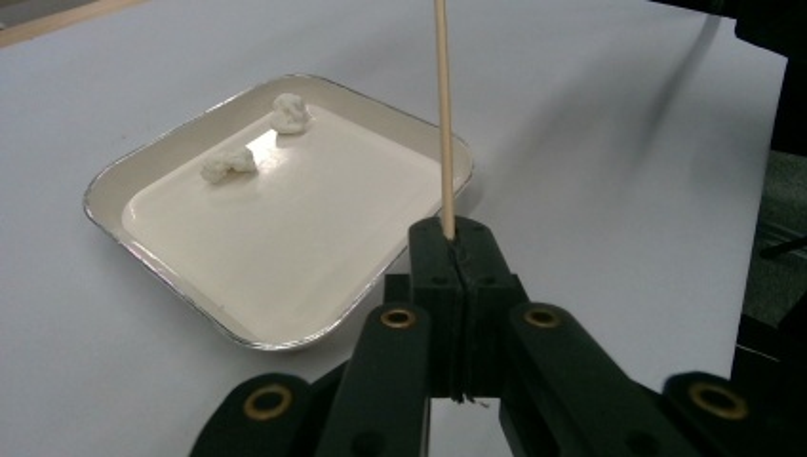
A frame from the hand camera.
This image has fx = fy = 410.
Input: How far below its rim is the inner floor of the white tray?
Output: 1.6 cm.
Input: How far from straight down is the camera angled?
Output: 41 deg.
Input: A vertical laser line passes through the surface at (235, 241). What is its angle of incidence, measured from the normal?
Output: 1 deg.
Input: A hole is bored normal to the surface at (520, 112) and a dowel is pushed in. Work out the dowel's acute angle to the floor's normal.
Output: 0 deg.
